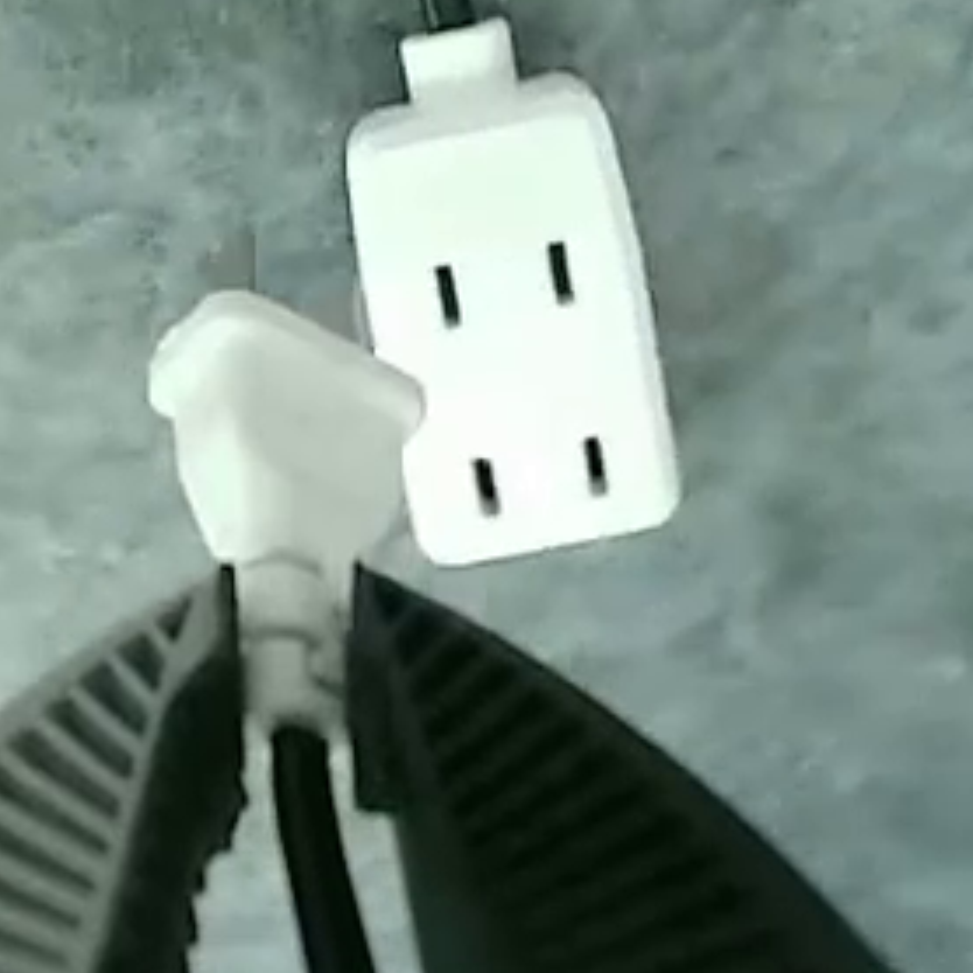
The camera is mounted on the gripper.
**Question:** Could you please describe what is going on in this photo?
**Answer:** A gripper with two dark, ribbed fingers is holding a white plug that has a black cord. Beside the plug, a white power strip with two pairs of slots lies on a mottled grey surface.

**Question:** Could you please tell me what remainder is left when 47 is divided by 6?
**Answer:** A remainder of 5.

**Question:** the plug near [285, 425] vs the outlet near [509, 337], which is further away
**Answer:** the outlet

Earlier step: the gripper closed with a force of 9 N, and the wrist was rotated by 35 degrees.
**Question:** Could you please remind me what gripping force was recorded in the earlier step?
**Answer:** The recorded gripping force was 9 N.

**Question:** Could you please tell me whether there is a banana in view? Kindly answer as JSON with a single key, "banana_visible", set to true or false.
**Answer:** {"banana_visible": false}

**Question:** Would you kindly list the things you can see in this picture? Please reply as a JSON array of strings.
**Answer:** ["white plug", "black cord", "white power strip", "gripper fingers", "mottled grey surface"]

